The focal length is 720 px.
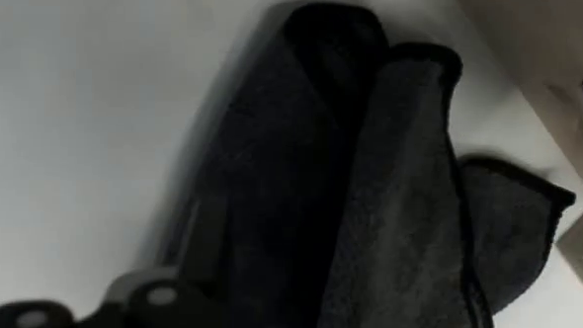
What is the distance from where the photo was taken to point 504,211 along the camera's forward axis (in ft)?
0.933

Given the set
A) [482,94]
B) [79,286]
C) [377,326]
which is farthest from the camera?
[482,94]

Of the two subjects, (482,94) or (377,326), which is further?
(482,94)

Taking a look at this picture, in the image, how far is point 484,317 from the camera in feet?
0.890

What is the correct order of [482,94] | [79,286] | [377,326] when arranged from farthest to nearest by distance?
[482,94] → [79,286] → [377,326]

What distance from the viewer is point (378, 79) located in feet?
0.790

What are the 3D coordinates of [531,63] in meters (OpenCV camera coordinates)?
(0.086, -0.036, 0.259)

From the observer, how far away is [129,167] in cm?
23.7

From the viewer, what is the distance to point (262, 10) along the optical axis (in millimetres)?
239

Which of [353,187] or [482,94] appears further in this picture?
[482,94]

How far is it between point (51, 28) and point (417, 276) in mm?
138

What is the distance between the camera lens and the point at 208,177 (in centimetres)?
23.9

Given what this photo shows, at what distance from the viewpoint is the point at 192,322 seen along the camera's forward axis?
0.353ft

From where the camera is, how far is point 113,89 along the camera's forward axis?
228mm

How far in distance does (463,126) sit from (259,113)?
92 millimetres

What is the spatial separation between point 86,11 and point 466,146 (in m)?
0.153

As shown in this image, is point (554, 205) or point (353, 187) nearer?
point (353, 187)

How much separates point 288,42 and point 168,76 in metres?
0.040

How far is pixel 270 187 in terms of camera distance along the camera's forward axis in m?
0.238

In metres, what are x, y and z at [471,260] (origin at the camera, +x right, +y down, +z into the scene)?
(0.065, 0.035, 0.264)

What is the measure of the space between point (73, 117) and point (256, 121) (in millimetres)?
57

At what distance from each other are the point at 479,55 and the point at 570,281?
0.403ft

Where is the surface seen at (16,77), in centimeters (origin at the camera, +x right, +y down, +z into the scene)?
(-8.2, -2.6, 21.6)
